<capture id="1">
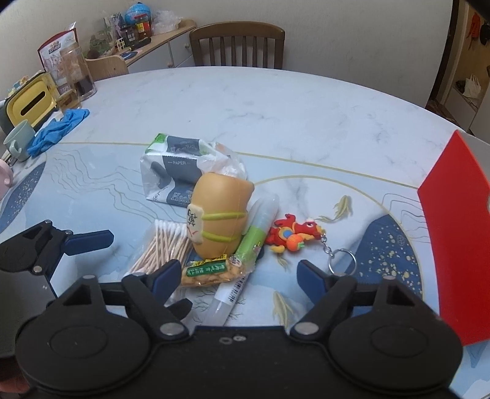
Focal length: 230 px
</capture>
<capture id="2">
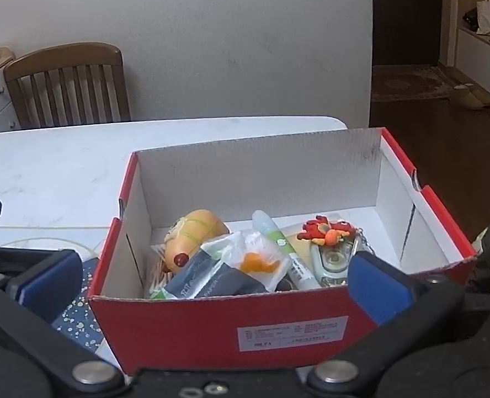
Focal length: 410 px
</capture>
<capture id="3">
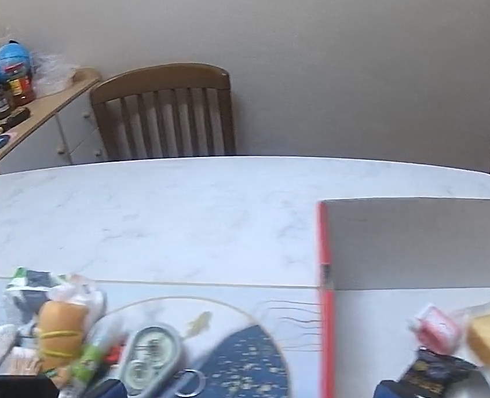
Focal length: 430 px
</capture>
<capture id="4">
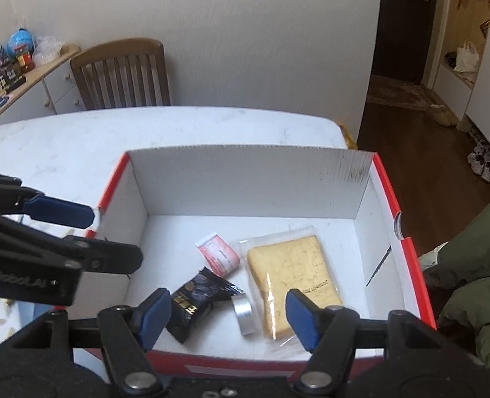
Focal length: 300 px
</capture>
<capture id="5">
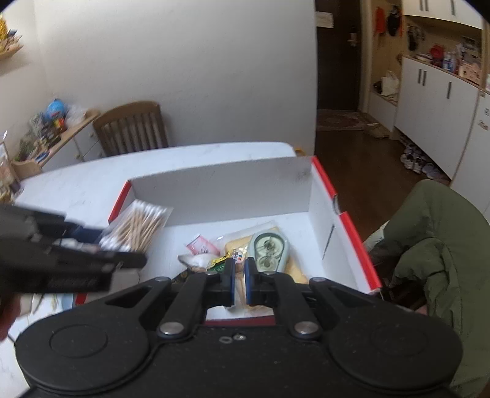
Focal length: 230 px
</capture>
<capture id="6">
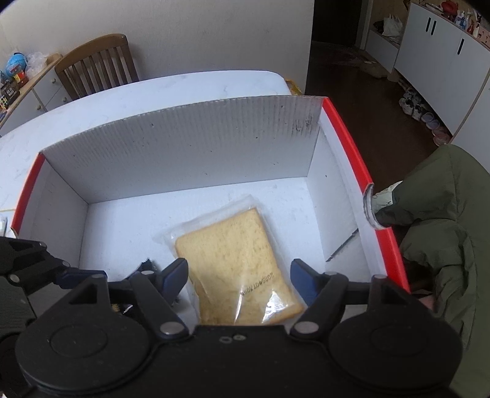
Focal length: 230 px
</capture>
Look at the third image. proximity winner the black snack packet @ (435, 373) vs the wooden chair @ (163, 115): The black snack packet.
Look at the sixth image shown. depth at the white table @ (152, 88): 0.367 m.
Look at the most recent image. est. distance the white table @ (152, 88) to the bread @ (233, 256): 0.365 m.
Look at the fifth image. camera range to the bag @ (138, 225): 0.211 m.
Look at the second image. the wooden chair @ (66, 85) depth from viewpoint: 1.284 m.
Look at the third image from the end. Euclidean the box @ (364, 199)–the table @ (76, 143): 0.529 m.
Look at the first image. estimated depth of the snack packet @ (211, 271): 0.166 m.
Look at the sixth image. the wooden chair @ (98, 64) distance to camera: 0.797 m.
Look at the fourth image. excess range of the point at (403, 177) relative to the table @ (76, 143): 1.037 m.
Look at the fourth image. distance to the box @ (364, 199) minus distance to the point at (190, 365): 0.151 m.
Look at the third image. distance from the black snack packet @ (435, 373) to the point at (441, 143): 1.157 m.
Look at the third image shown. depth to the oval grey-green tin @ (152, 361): 0.344 m.
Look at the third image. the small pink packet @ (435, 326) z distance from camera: 0.327 m.
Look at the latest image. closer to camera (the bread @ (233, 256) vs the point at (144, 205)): The bread @ (233, 256).
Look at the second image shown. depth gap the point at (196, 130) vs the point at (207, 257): 0.370 m.
